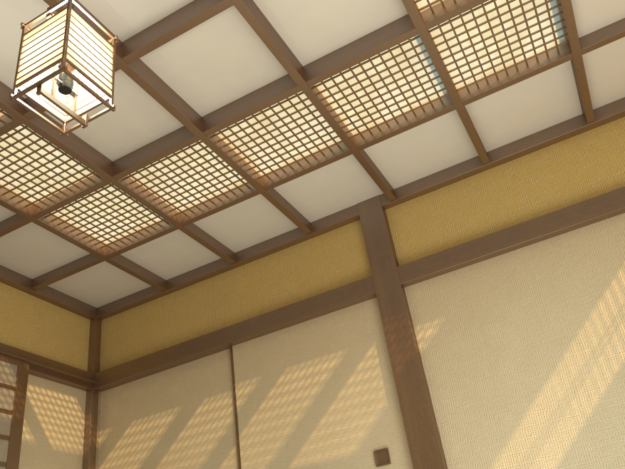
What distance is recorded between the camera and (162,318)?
544 centimetres

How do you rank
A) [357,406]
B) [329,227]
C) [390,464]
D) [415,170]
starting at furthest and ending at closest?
[329,227] → [415,170] → [357,406] → [390,464]

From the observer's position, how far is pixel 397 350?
4.25m

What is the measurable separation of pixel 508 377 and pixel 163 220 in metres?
2.61

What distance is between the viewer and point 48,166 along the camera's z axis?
4.03 metres

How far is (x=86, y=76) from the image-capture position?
78.8 inches

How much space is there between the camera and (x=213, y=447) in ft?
15.5

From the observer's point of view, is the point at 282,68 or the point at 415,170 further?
the point at 415,170

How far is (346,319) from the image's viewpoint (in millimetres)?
4616

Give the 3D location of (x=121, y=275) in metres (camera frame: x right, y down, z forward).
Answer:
(-1.63, 0.35, 5.34)

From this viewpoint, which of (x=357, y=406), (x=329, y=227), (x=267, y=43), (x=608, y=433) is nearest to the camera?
(x=267, y=43)

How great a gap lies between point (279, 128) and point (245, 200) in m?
0.85

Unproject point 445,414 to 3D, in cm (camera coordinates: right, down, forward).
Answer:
(83, 113, 401)

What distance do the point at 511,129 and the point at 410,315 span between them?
4.79 ft

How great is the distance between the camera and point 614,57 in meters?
3.93

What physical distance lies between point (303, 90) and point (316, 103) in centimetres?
15

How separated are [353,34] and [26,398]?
3633 millimetres

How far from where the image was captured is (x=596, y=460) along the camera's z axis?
3.53 meters

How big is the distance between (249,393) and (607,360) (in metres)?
2.45

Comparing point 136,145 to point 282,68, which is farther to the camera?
point 136,145

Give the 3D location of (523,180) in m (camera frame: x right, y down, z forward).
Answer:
(1.46, -0.37, 4.43)

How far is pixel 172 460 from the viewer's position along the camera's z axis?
4829 millimetres
